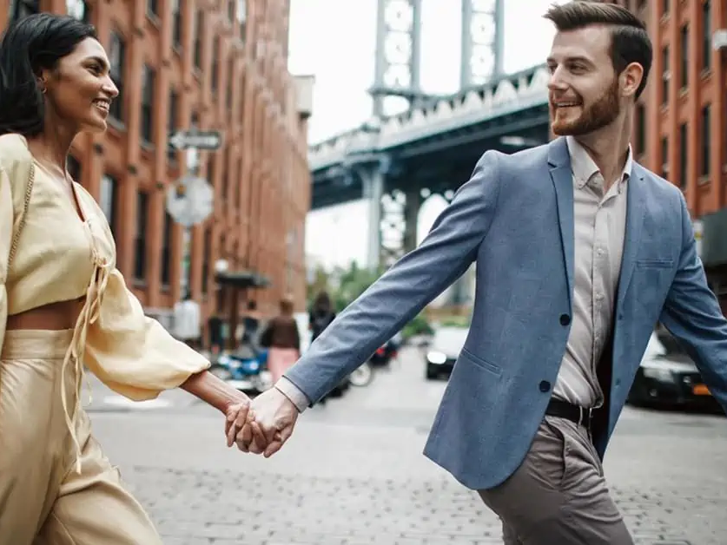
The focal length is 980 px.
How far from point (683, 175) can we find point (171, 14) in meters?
16.3

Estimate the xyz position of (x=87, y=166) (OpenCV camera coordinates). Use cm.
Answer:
(-665, -256, 2339)

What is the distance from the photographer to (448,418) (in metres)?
2.64

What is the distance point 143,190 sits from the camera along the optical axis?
1114 inches

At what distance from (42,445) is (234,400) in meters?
0.57

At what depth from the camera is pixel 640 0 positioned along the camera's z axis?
2913 centimetres

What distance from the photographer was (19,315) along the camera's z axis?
2347 millimetres

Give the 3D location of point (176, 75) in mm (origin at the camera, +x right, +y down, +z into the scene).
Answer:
(-6045, -6368, 31556)

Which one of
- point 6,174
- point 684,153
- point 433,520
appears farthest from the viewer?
point 684,153

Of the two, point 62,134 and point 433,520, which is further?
point 433,520

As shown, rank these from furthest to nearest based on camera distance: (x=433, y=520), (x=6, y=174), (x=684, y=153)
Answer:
(x=684, y=153) → (x=433, y=520) → (x=6, y=174)

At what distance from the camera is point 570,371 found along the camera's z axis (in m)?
2.60

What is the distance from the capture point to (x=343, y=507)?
6.94 meters

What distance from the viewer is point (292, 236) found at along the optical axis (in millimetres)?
61467

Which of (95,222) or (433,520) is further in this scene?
(433,520)

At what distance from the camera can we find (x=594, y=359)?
8.69 ft

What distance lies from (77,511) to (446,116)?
7495 cm

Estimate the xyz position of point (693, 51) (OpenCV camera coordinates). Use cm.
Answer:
(914, -613, 2758)

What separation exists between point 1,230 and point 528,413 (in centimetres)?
136

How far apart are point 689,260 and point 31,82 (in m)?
1.88

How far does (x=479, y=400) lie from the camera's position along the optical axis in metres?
2.56

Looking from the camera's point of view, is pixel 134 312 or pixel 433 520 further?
pixel 433 520

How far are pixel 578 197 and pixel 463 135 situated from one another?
2926 inches
